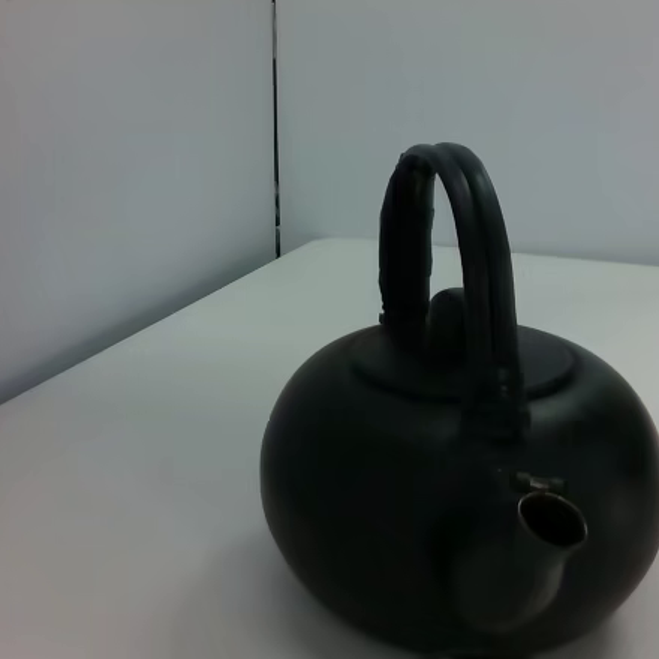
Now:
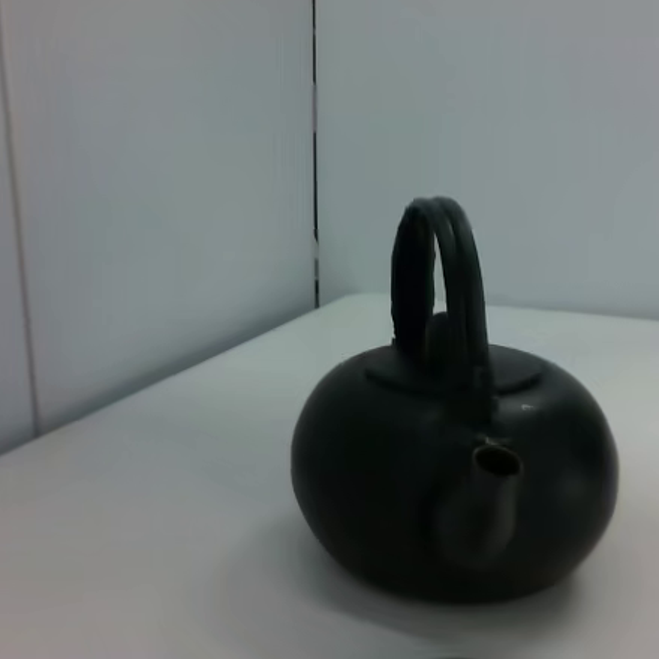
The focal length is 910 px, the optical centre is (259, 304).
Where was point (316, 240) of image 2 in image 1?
[277, 182]
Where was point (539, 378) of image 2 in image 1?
[573, 373]
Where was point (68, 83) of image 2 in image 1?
out of view
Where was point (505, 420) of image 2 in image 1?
[538, 434]
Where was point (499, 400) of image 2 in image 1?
[530, 410]
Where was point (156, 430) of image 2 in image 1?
[98, 415]
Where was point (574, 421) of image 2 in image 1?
[621, 430]
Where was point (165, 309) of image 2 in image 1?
[107, 267]
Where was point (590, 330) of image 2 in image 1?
[581, 279]
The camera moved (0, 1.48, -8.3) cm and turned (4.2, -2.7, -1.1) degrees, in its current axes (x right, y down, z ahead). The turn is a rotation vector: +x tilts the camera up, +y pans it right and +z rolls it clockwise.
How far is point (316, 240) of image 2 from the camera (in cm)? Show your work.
Match in image 1: (277, 182)
Lens distortion: small
Corrected for the turn = (277, 182) rotated by (-4.2, 2.7, 1.1) degrees = (321, 250)
Shift in y = 250 - 240 = 10 px
Pixels from centre = 250 - 304 = -54 px
Depth = (focal length * move down - pixels from centre * move ahead) / shift = (910 * 1.48 - (-54) * (-8.3)) / 10 = (1346.8 - 448.2) / 10 = 898.6 / 10 = 89.9 cm
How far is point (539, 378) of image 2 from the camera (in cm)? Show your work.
Match in image 1: (573, 373)
Lens distortion: small
Corrected for the turn = (573, 373) rotated by (-4.2, 2.7, 1.1) degrees = (623, 449)
Shift in x = 623 - 539 = 84 px
Pixels from centre = 623 - 259 = 364 px
Depth = (focal length * move right - pixels from centre * move ahead) / shift = (910 * 0 - 364 * (-8.3)) / 84 = (0 - (-3021.2)) / 84 = 3021.2 / 84 = 36.0 cm
